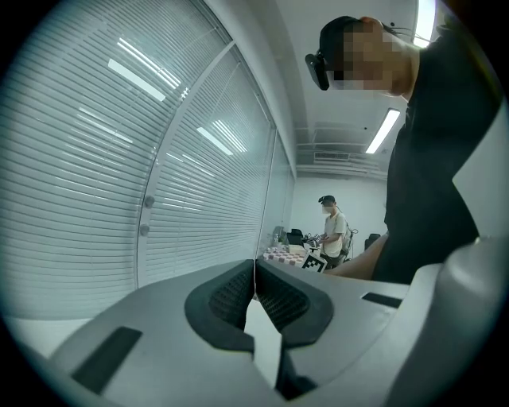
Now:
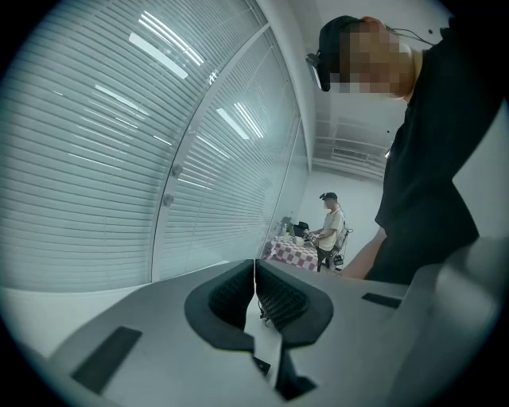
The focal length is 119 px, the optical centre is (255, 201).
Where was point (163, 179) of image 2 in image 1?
[141, 205]
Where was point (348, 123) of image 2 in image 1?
[326, 127]
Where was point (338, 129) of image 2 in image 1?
[317, 134]
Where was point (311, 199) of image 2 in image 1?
[300, 205]
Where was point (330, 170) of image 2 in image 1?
[315, 174]
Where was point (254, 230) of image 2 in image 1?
[242, 244]
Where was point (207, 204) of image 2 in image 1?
[187, 225]
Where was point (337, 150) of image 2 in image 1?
[318, 154]
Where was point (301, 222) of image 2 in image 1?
[293, 230]
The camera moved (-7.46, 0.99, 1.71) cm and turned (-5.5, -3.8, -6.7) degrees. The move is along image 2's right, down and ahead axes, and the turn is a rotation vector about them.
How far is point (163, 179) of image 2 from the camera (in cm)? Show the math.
Same point in image 1: (141, 205)
Lens distortion: too large to triangulate
Depth by eye ≈ 32.9 cm
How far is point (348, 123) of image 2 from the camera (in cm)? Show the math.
Same point in image 1: (326, 127)
Lens distortion: too large to triangulate
Depth by eye ≈ 206.3 cm
